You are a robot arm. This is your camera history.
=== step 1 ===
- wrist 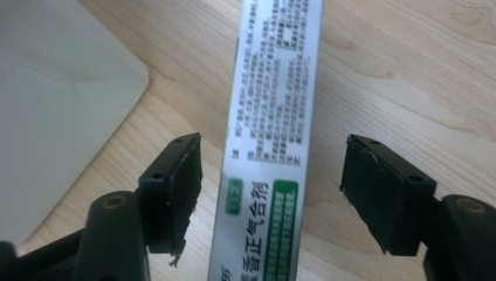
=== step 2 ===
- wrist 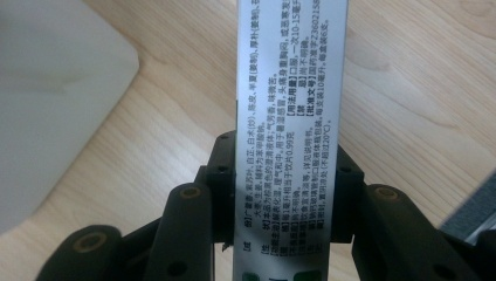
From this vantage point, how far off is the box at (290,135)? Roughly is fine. 69 millimeters.
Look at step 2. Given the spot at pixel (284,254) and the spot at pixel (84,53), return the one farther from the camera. The spot at pixel (84,53).
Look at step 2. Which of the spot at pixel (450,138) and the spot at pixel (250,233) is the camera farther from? The spot at pixel (450,138).
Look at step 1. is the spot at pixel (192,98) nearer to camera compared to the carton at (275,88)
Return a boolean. False
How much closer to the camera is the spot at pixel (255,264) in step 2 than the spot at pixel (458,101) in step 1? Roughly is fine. 99 millimeters.
